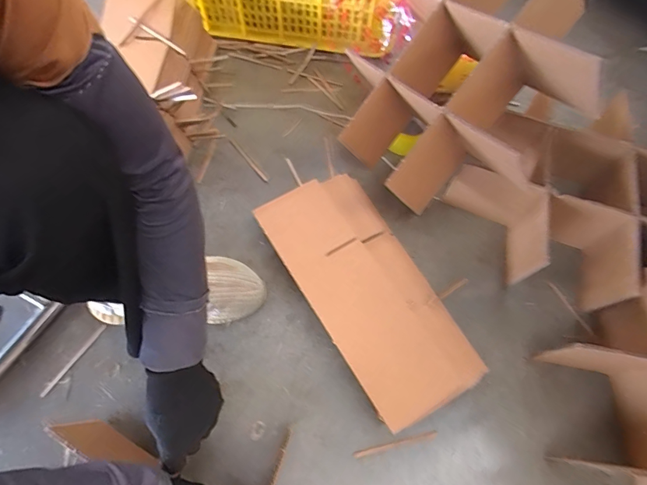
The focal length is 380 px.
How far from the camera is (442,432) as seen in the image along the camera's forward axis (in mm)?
548

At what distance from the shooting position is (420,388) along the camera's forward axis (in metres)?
0.53

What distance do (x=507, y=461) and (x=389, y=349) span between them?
227 millimetres

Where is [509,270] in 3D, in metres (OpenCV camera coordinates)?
(0.304, 0.045, 0.623)

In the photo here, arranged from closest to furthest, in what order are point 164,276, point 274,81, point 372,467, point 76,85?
1. point 76,85
2. point 164,276
3. point 372,467
4. point 274,81

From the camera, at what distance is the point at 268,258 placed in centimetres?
64.7

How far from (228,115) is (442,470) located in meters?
0.71

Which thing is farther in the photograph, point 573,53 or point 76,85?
point 573,53

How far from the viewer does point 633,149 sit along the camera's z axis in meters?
0.62

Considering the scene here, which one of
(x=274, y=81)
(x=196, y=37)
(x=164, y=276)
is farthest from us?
(x=274, y=81)

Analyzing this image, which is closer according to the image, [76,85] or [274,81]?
[76,85]

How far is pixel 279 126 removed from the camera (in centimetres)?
76.8

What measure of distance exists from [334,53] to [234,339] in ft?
1.99

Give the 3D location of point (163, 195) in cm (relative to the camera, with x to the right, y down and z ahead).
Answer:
(-14.0, -4.1, 33.3)

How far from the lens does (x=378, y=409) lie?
0.52 meters

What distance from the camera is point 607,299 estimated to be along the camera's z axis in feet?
1.91

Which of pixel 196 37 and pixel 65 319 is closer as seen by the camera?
pixel 65 319

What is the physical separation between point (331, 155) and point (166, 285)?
1.472 ft

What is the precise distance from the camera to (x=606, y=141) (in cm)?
63.9

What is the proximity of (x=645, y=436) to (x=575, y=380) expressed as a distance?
9.9 centimetres

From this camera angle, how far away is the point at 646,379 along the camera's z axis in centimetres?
50.7

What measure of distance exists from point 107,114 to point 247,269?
14.81 inches

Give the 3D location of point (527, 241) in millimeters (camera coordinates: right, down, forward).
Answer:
(317, -2, 591)
